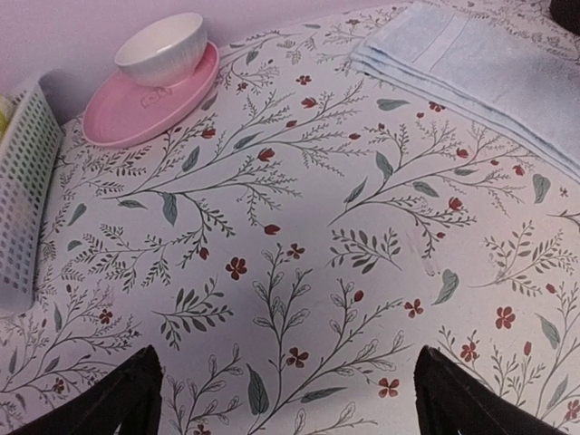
the basket at <33, 136> L-R distance from jaws (centimetres):
31.4 to the left
fingertip offset to the plate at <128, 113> (centimetres):
20.6 to the left, 5.3 up, 30.5 forward
Vertical direction from the gripper's centerline to the basket at <33, 136> in wrist view:
up
TCP lateral offset to the bowl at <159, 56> (centimetres):
13.7 to the left
